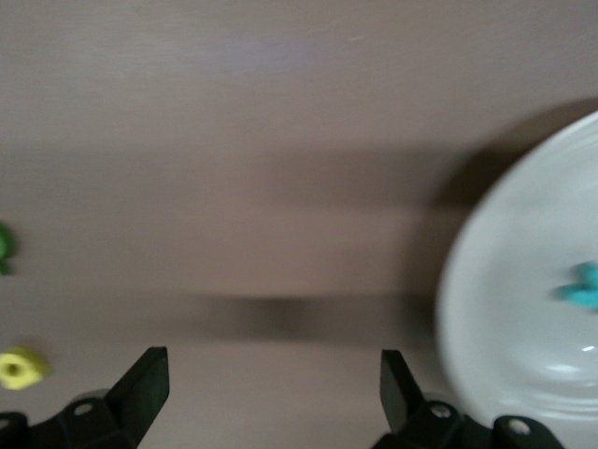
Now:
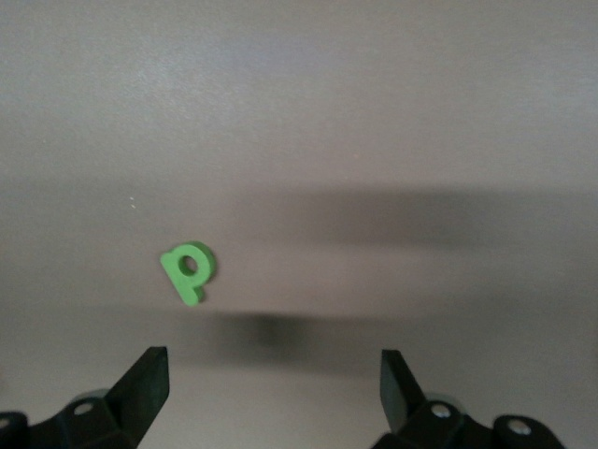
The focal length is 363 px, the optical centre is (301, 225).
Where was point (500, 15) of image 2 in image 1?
out of view
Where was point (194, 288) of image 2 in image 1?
out of view
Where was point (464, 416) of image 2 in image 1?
on the gripper
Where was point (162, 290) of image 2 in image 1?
out of view
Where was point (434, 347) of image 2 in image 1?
[229, 314]
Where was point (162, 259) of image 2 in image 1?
out of view
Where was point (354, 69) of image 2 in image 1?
[100, 39]
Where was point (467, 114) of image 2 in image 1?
[220, 83]
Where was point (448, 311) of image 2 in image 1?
[236, 279]
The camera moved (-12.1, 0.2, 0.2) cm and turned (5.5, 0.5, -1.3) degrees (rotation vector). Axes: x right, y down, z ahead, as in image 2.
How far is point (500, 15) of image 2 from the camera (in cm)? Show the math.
Same point in image 1: out of view, so can't triangulate
Depth: about 16.7 cm
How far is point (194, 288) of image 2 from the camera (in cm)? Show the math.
Same point in image 1: out of view, so can't triangulate
Depth: about 19.5 cm
